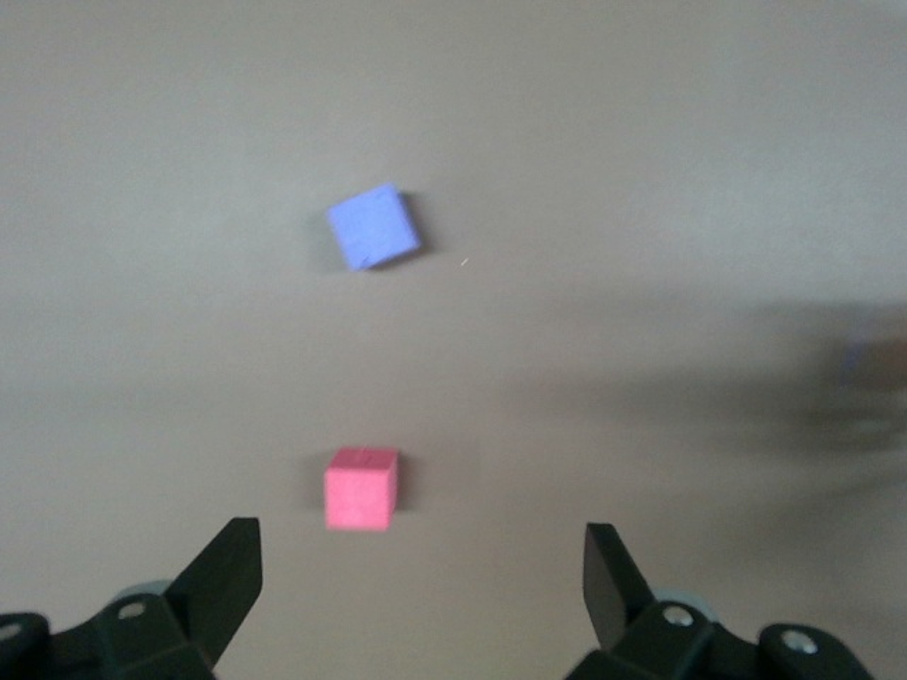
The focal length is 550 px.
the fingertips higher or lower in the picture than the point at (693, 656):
higher
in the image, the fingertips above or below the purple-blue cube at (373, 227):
below
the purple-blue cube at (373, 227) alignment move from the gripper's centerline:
left by 6 centimeters, up by 14 centimeters
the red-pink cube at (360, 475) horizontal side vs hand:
left
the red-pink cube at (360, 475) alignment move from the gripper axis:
left by 8 centimeters, down by 9 centimeters
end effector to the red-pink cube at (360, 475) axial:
34 centimeters
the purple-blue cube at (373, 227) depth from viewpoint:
48 centimeters
